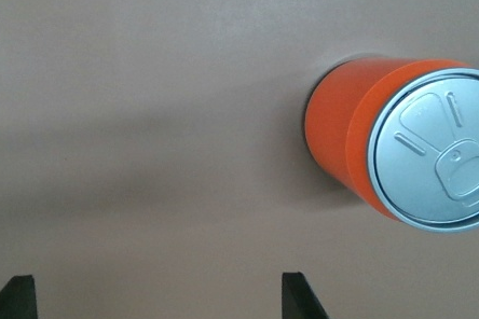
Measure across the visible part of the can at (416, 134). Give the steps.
Actual span: about 16.9 cm
Endpoints: (414, 226), (419, 60)
Apparent span = sqrt((419 - 414)^2 + (226 - 60)^2) = 166 px
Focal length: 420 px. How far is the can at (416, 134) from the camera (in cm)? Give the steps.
Distance from the camera = focal length * actual span / apparent span = 420 * 16.9 / 166 = 42.8 cm
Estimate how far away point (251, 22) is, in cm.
58.0
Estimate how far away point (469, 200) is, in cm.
41.8
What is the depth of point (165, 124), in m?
0.609
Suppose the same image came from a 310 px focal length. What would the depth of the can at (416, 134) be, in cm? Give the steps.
Distance from the camera = focal length * actual span / apparent span = 310 * 16.9 / 166 = 31.6 cm
